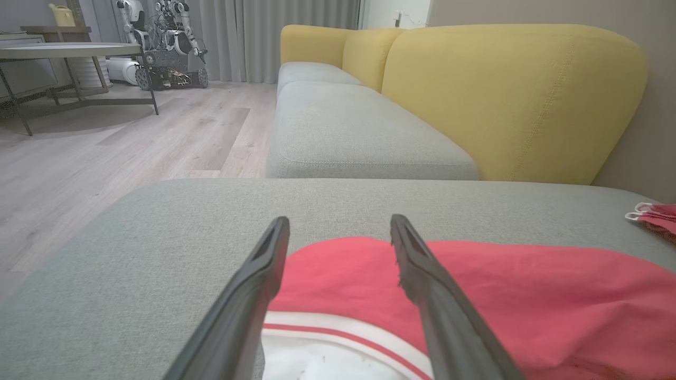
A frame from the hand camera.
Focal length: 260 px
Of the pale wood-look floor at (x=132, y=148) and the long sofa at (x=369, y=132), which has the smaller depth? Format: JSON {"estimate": "long sofa"}
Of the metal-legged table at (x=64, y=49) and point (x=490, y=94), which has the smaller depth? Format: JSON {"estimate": "point (x=490, y=94)"}
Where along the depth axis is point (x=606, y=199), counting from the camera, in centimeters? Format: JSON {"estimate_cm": 47.6}
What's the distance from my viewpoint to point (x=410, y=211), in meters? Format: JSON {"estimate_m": 0.367}
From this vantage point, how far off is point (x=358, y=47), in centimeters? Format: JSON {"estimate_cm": 202.0}
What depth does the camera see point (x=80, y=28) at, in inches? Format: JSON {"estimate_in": 80.9}
